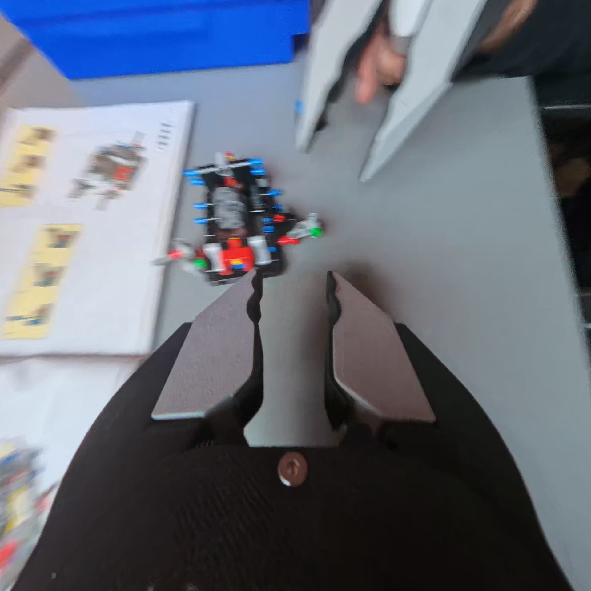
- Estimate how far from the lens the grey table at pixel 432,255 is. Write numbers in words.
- Nineteen centimetres
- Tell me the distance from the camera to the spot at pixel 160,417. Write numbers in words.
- Six centimetres
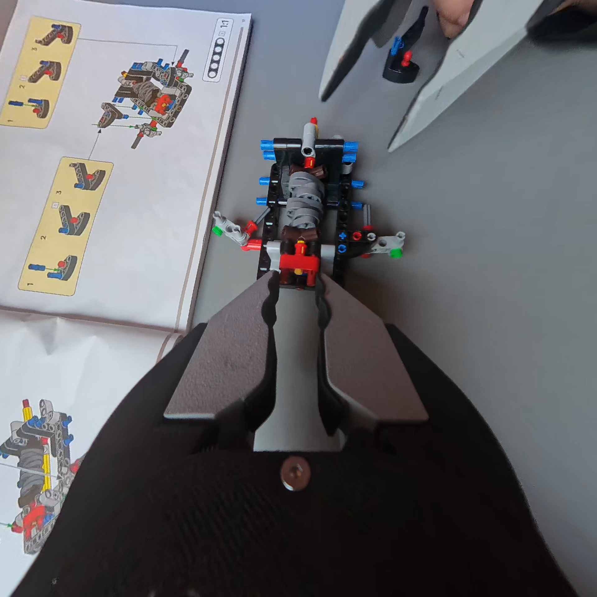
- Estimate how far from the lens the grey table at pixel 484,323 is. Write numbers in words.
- Sixteen centimetres
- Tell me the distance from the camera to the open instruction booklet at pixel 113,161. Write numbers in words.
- Eighteen centimetres
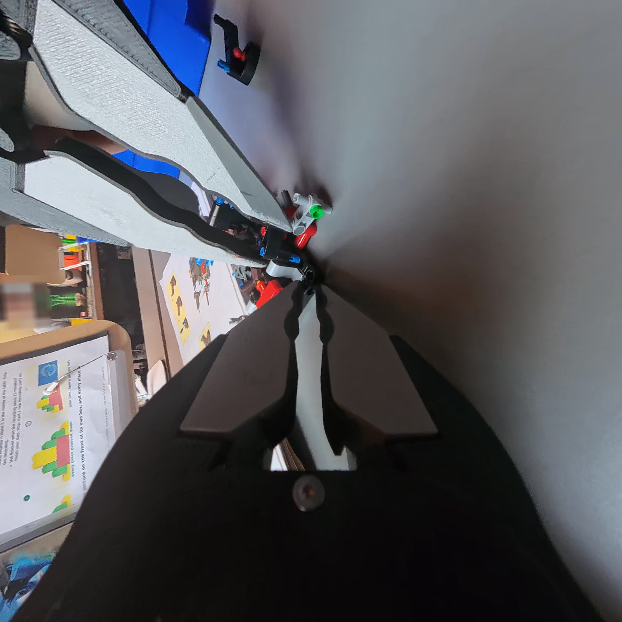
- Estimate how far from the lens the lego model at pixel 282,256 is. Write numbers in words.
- Fifteen centimetres
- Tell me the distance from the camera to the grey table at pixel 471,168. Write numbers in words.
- Nine centimetres
